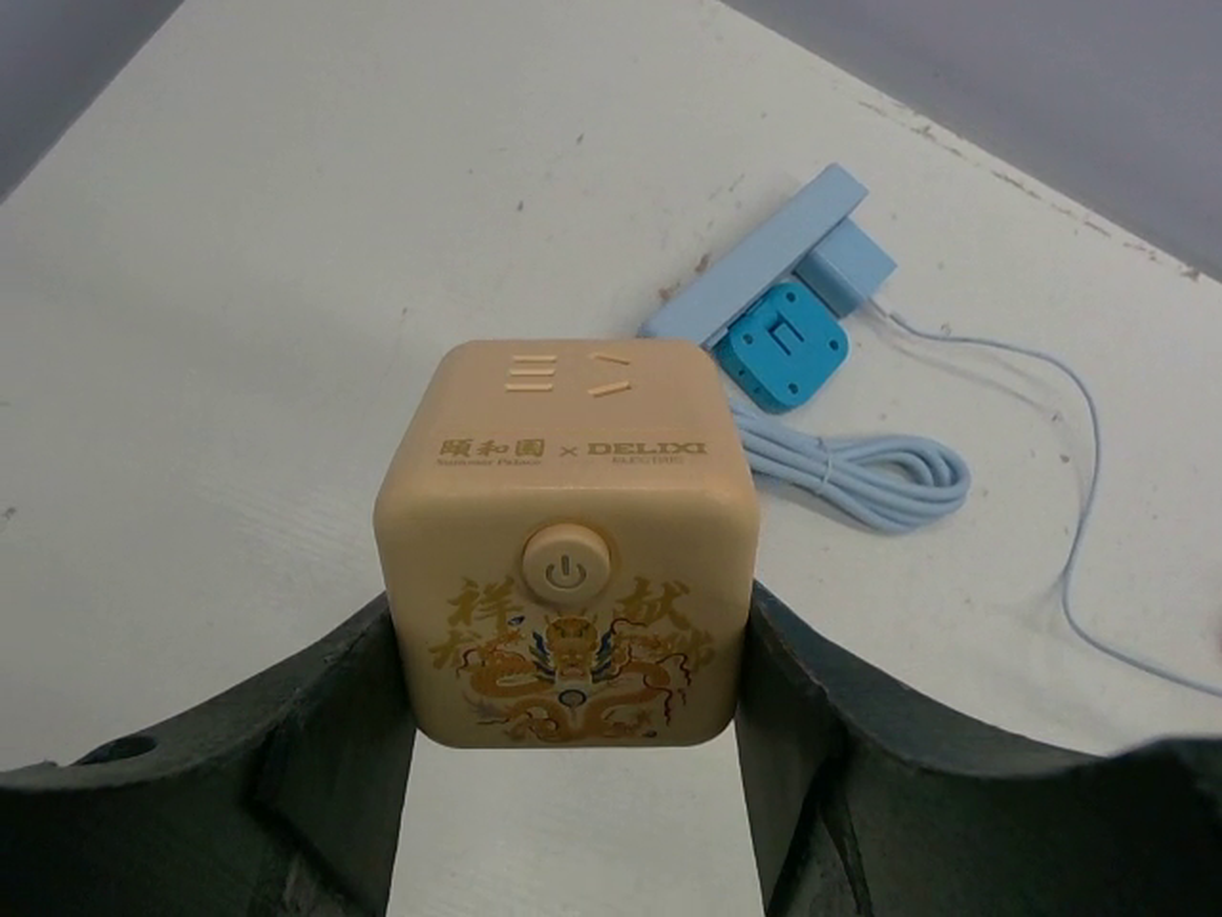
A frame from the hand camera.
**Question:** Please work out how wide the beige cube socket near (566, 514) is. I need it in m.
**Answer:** 0.053 metres.

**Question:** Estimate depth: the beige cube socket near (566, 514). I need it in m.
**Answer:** 0.102 metres.

